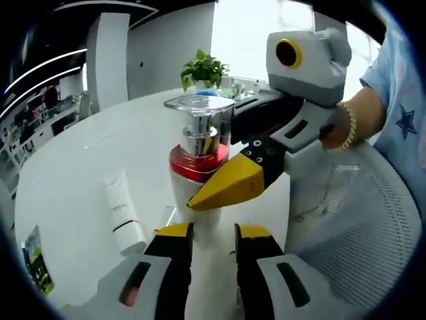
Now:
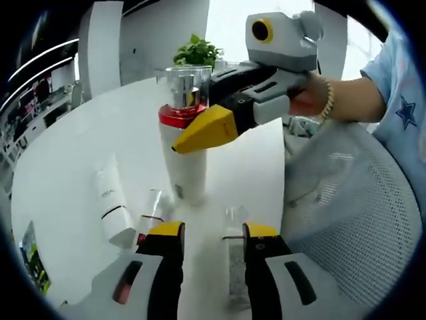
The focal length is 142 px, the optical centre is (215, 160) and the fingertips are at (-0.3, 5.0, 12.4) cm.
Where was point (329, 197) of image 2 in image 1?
[335, 209]
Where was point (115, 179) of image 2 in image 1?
[127, 194]
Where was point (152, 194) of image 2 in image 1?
[167, 210]
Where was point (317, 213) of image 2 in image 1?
[323, 225]
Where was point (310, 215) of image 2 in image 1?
[316, 228]
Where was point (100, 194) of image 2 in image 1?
[111, 207]
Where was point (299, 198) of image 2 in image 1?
[307, 212]
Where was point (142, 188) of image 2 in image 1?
[155, 205]
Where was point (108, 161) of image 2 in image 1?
[119, 176]
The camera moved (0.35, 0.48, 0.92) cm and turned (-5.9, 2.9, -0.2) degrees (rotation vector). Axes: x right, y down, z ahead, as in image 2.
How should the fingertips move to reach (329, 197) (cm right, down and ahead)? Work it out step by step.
In image 1: (335, 209)
Lens distortion: too large to triangulate
Estimated depth ≈ 14.6 cm
Right of the camera ≈ 16.1 cm
Down from the camera ≈ 5.3 cm
From the fingertips = (right, down, depth) - fingertips = (16.1, 5.3, 14.6) - (-0.3, 5.0, 12.4) = (16.4, 0.3, 2.2) cm
Between the fingers? no
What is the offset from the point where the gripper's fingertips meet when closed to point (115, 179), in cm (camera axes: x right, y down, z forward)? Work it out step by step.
In image 1: (127, 194)
Lens distortion: too large to triangulate
Estimated depth ≈ 17.9 cm
Right of the camera ≈ -15.6 cm
Down from the camera ≈ 3.0 cm
From the fingertips = (right, down, depth) - fingertips = (-15.6, 3.0, 17.9) - (-0.3, 5.0, 12.4) = (-15.3, -2.0, 5.5) cm
Between the fingers? no
